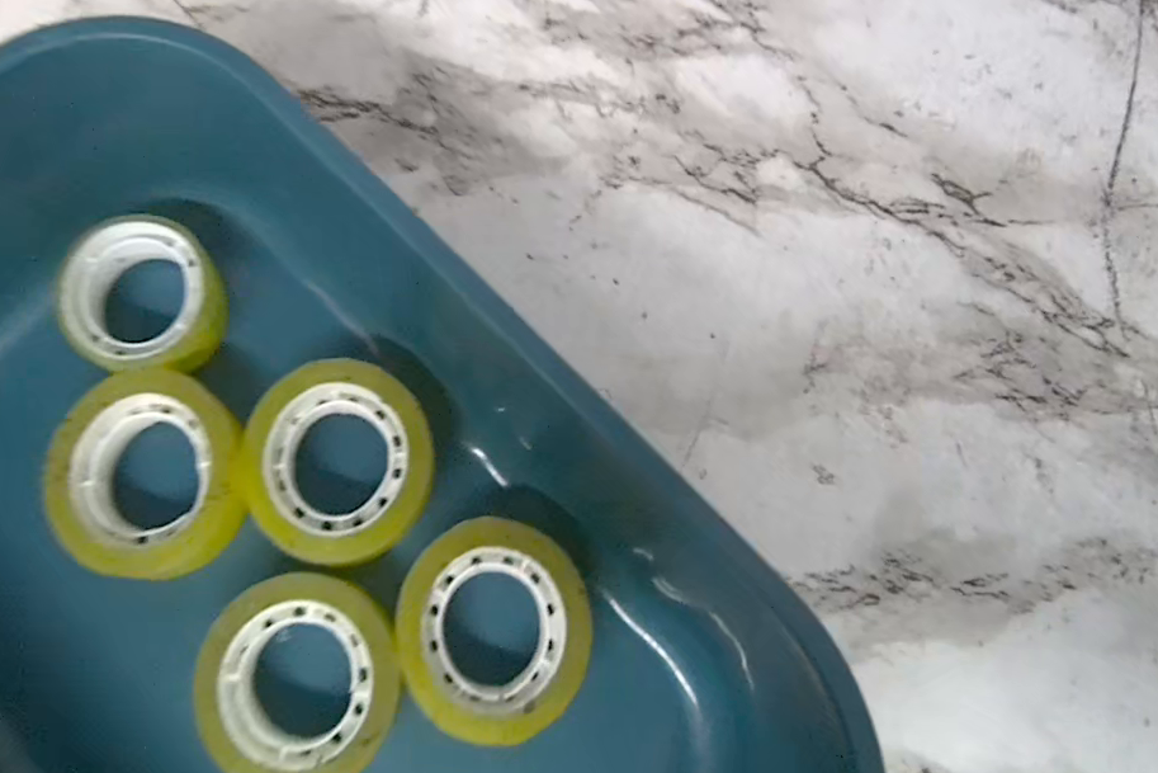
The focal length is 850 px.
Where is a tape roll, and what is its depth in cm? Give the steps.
Pixel: (483, 712)
Opposite edges: (395, 619), (591, 644)
Apparent size = √((591 − 395)² + (644 − 619)²) = 198 px
Real size ≈ 4.7 cm
Distance = focal length × real size / apparent size = 850 × 4.7 / 198 = 20.2 cm
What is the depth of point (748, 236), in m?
0.254
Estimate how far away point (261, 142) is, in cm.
20.1
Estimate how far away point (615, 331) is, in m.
0.247
